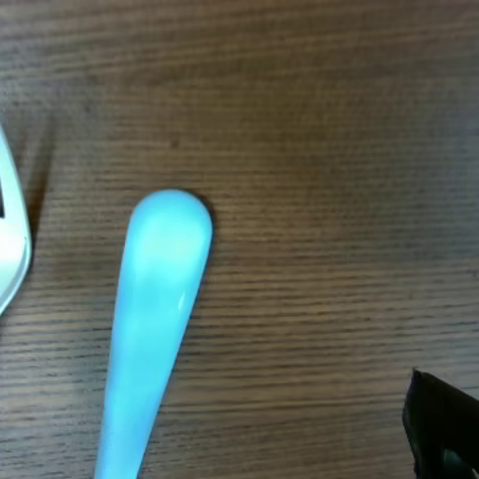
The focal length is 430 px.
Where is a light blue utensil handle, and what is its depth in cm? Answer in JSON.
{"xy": [168, 237], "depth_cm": 11.7}
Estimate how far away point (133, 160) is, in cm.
11.8
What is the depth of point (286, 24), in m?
0.111
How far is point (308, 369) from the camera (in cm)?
13.7
